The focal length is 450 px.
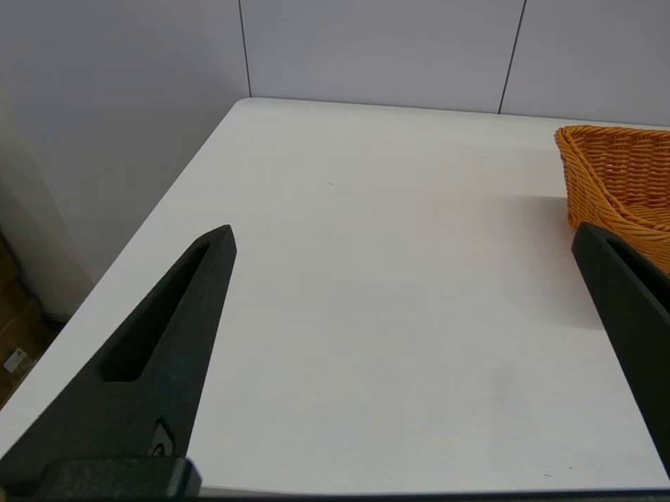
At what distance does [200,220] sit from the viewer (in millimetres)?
465

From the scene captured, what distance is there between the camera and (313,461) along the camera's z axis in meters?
0.27

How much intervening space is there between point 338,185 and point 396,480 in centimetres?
33.4

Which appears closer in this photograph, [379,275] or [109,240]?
[379,275]

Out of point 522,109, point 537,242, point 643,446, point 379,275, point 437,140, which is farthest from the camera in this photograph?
point 522,109

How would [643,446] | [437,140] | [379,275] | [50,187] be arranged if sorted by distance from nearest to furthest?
1. [643,446]
2. [379,275]
3. [437,140]
4. [50,187]

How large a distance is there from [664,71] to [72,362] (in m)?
0.82

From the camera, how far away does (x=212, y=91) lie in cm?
72.8

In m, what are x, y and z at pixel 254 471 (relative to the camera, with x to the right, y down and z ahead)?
(-0.047, 0.132, 0.271)

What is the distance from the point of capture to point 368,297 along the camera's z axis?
384mm

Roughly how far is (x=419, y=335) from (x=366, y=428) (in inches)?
3.58

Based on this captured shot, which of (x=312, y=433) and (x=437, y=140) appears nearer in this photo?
(x=312, y=433)

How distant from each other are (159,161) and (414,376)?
668 millimetres

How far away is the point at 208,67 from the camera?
2.307 ft

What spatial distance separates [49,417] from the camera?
71 mm

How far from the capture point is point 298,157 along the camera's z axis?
1.873 feet

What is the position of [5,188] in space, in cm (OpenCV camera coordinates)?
(-65.7, -12.5, 96.5)

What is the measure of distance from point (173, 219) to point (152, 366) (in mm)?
410

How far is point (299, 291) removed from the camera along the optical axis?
0.39 m

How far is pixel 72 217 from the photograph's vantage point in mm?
935

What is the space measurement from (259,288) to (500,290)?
212 mm

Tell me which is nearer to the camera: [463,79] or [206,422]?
[206,422]

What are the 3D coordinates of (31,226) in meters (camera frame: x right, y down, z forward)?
(-0.648, -0.051, 1.026)
